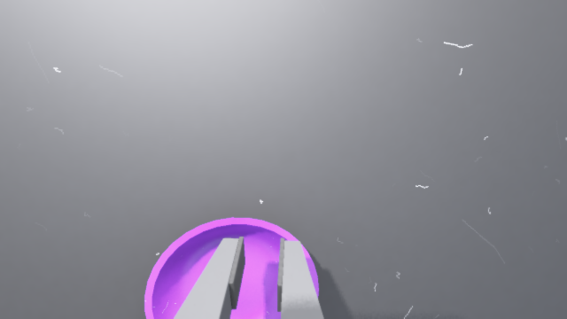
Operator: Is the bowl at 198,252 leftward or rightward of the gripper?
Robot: Easy: left.
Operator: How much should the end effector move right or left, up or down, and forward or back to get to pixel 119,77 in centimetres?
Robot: Should be 6.7 centimeters to the left, 5.4 centimeters up and 4.7 centimeters forward.
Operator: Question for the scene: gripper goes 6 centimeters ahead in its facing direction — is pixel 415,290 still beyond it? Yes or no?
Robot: no
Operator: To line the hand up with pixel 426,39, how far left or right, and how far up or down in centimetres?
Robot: Approximately 7.9 centimeters to the right and 6.6 centimeters up.
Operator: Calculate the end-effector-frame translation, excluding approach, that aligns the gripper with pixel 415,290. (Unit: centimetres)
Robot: 8.6 centimeters to the right and 6.8 centimeters down should do it.
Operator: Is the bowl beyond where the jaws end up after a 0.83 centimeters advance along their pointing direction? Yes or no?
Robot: yes
